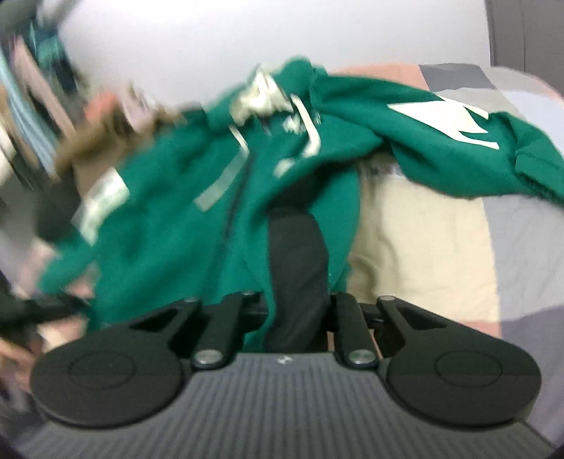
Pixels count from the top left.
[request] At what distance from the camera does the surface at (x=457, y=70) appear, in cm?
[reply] 41.3 centimetres.
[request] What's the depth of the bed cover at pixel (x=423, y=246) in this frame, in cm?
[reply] 23.9 centimetres.
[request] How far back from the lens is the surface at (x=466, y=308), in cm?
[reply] 18.5 centimetres.
